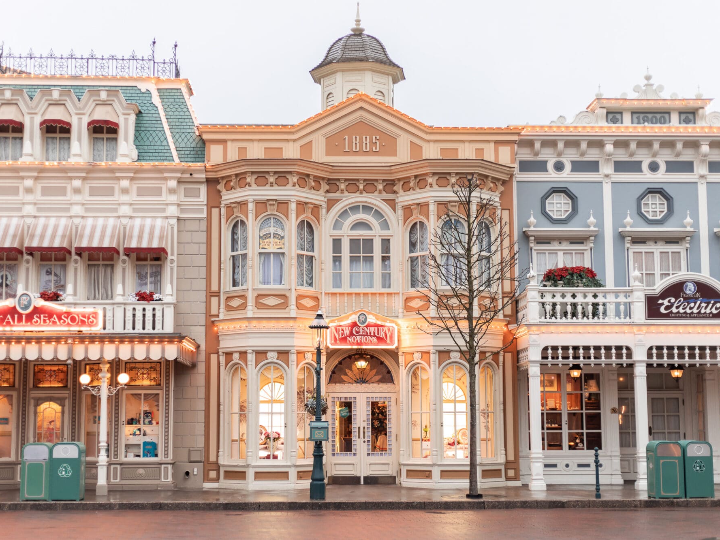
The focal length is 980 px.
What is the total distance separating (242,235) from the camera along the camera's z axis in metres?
25.5

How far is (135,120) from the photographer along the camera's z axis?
26.6m

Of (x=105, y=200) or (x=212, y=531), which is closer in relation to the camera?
(x=212, y=531)

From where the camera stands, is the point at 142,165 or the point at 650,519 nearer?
the point at 650,519

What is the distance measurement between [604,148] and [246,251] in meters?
10.1

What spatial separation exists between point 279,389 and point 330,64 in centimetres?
1065

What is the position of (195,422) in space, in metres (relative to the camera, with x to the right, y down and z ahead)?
(-4.23, 3.93, 25.24)

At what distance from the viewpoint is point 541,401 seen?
2620cm

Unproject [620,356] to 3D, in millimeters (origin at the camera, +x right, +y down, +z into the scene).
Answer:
(6513, 2171, 24543)

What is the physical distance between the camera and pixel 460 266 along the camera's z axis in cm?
2465

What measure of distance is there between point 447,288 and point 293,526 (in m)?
9.19

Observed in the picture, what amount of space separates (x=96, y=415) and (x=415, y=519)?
10.2 m

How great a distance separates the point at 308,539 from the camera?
1572 centimetres

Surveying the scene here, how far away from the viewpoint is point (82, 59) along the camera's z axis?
27.6 metres

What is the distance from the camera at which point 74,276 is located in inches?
1005

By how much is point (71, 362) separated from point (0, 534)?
8113 millimetres

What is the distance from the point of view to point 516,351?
25820mm

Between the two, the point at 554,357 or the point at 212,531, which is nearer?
the point at 212,531

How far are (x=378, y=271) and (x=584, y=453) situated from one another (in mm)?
7214

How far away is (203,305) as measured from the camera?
25.7 m

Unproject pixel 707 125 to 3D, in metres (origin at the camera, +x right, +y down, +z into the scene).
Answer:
(9.57, -3.97, 26.99)
